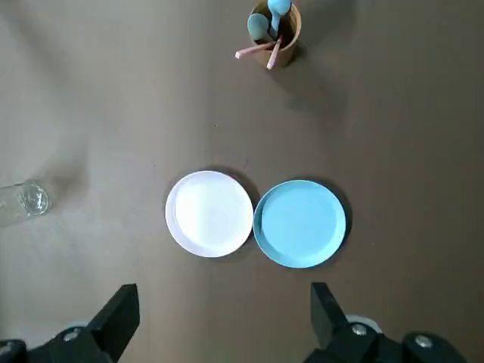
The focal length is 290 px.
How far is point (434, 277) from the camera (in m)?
0.592
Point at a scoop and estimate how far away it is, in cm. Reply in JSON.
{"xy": [283, 10], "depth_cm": 42.6}
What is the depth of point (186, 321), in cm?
67.0
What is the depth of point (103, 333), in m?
0.106
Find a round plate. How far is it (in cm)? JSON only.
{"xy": [209, 211], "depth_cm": 61.6}
